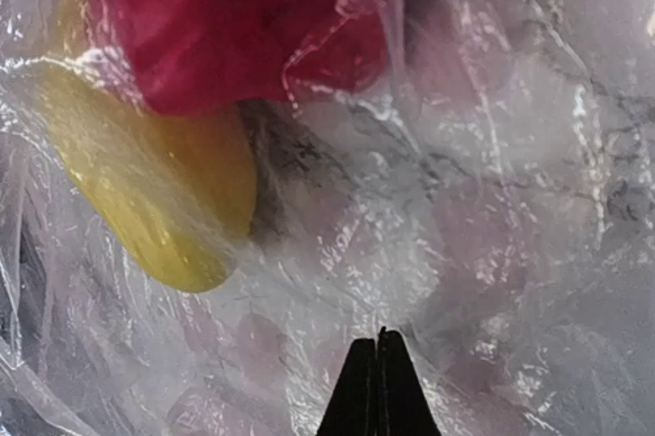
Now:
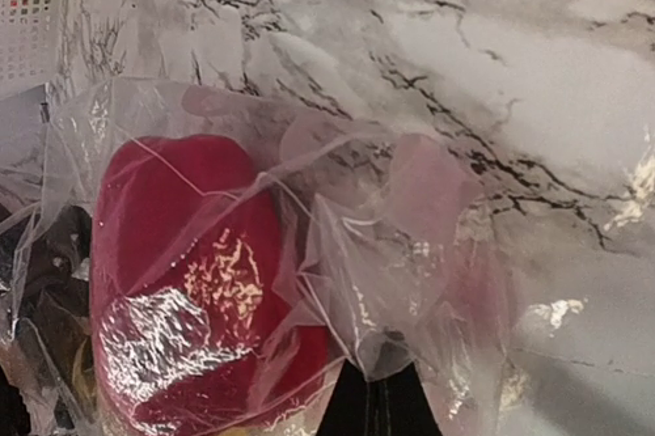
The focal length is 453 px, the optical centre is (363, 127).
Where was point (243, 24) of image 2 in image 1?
hidden
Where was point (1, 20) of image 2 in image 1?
out of view
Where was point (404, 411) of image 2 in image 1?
on the gripper
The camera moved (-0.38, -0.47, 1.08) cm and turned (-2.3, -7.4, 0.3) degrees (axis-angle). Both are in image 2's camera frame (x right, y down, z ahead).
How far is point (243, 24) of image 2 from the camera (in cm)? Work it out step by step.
Same point in image 1: hidden, so can't triangulate
Estimated depth ≈ 15.0 cm
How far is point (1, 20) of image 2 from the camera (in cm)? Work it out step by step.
Same point in image 1: out of view, so can't triangulate
Estimated depth ≈ 35.5 cm
